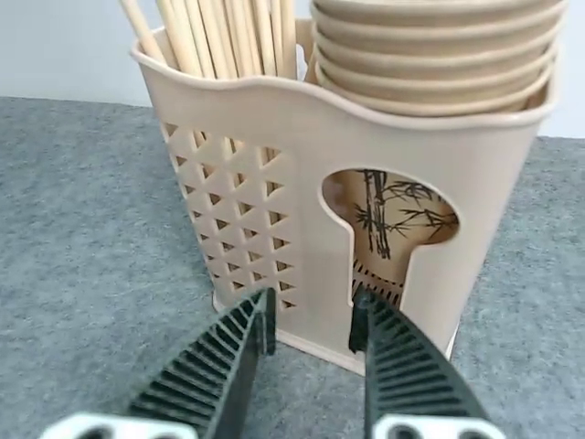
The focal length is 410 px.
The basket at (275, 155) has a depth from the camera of 15.5 cm.
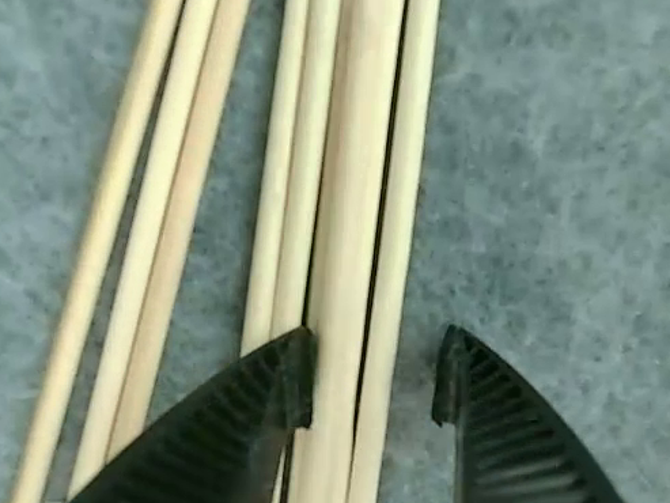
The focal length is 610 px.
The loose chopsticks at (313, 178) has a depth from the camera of 12.1 cm.
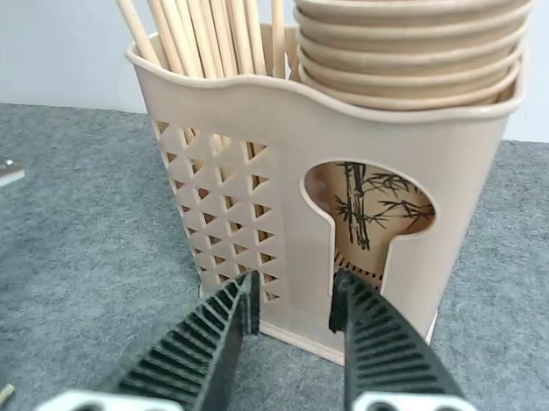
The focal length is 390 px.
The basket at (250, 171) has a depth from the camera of 16.4 cm.
